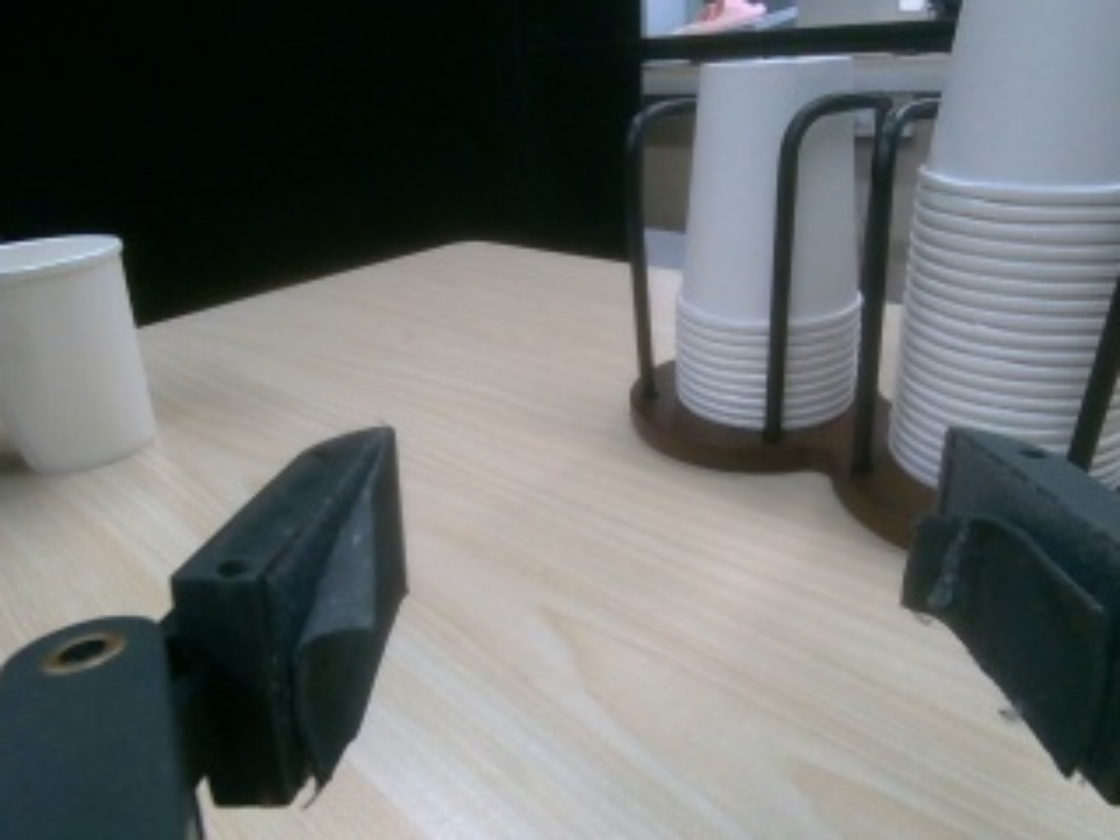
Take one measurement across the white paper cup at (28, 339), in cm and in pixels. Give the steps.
Physical size ≈ 10.7 cm
Opposite edges: (11, 247), (53, 470)
Size in the image = √((53 − 11)² + (470 − 247)²) = 227 px
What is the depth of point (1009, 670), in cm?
8.2
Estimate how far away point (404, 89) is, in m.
1.032
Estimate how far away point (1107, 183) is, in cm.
19.3
